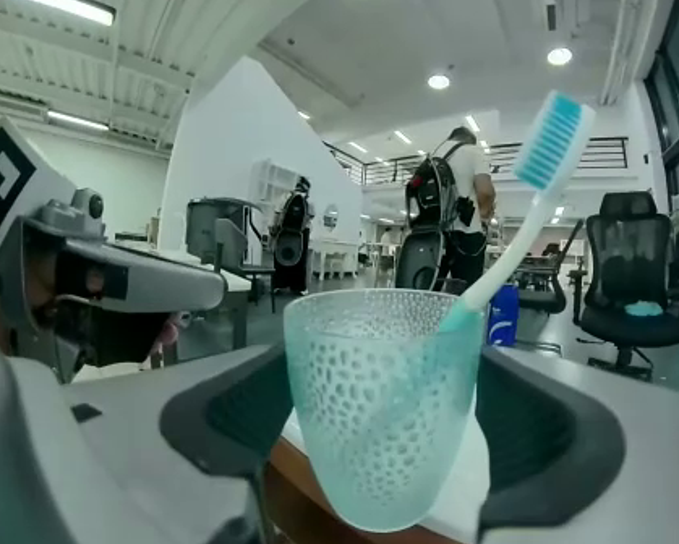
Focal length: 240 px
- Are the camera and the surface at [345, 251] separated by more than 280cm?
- Yes.
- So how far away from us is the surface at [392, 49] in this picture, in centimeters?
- 410.1cm.
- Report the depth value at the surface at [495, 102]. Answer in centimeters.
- 437.6cm.
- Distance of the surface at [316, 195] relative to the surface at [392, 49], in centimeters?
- 394.3cm.
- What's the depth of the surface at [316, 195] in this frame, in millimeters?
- 4478mm.
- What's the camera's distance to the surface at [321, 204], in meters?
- 4.629m.
